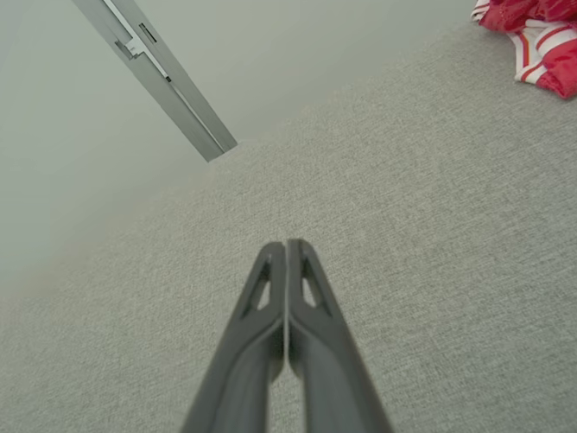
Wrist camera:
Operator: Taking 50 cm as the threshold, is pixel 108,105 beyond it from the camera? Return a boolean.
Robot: true
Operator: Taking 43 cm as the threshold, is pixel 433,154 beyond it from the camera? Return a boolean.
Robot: false
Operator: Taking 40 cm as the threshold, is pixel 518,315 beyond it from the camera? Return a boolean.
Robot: false
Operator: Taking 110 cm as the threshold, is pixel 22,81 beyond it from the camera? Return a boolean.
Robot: false
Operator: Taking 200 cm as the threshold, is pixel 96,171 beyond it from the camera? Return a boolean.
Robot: false
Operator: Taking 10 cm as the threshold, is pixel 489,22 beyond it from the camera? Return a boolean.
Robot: true
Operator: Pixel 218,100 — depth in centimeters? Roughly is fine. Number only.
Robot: 76
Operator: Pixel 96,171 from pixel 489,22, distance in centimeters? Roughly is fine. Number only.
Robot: 73
